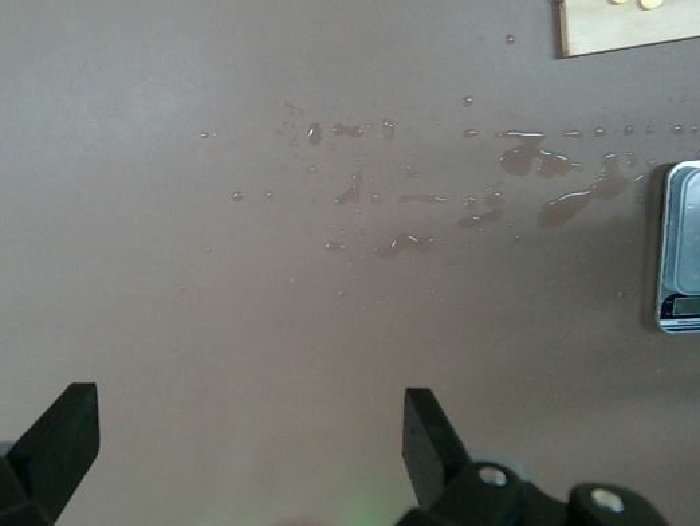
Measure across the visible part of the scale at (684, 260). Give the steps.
Physical size ≈ 20.0 cm
Opposite edges: (682, 163), (682, 332)
Size in the image = 332 − 163 = 169 px
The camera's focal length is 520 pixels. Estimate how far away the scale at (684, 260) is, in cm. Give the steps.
Depth = focal length × physical size ÷ size in the image = 520 × 20.0 ÷ 169 = 61.5 cm
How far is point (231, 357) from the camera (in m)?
0.650
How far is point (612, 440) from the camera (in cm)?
65.8
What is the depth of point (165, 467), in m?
0.684
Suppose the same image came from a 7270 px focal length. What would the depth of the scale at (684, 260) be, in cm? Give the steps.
Depth = focal length × physical size ÷ size in the image = 7270 × 20.0 ÷ 169 = 860.4 cm
